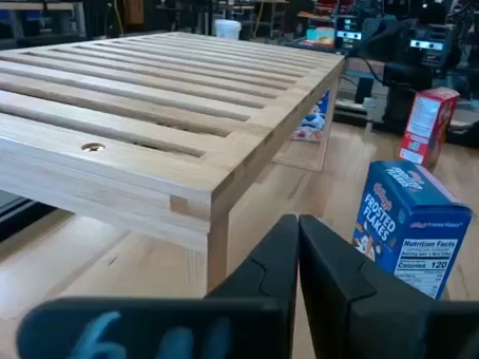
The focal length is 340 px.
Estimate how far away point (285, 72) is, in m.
0.31
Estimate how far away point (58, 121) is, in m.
0.16
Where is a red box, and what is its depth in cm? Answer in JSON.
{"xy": [435, 101], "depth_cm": 50.1}
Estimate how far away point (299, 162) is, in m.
0.54
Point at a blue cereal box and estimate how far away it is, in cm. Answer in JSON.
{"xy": [412, 225], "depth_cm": 21.2}
